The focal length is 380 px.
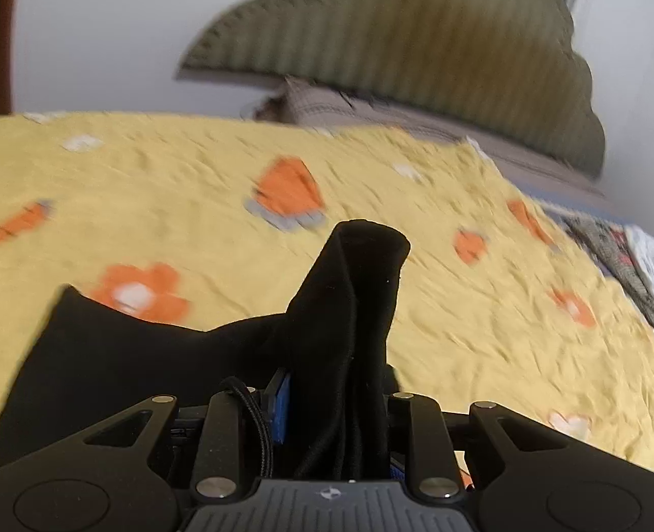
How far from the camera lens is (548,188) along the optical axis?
1106mm

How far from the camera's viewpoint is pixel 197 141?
556 mm

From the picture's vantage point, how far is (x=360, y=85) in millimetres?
1293

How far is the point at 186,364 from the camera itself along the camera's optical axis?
227 mm

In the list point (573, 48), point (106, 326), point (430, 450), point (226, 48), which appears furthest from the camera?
point (573, 48)

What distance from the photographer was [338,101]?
3.484 feet

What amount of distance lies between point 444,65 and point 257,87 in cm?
71.6

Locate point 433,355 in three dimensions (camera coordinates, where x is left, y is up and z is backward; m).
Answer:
(-0.096, -0.079, -0.324)

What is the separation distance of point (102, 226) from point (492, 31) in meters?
1.517

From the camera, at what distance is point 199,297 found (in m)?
0.307

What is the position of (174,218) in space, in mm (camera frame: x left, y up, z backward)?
(165, 53, -385)

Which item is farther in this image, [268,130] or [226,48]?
[226,48]

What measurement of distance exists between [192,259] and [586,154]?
2102 millimetres

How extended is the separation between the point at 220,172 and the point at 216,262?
192mm

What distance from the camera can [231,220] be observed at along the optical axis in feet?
1.340

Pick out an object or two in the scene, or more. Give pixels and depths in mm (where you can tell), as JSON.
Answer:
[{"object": "scalloped headboard", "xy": [410, 38], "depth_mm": 1192}, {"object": "pants", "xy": [348, 303]}, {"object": "yellow quilt", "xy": [435, 191], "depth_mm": 629}]

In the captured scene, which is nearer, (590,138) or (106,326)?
(106,326)

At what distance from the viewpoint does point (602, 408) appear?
0.312 meters
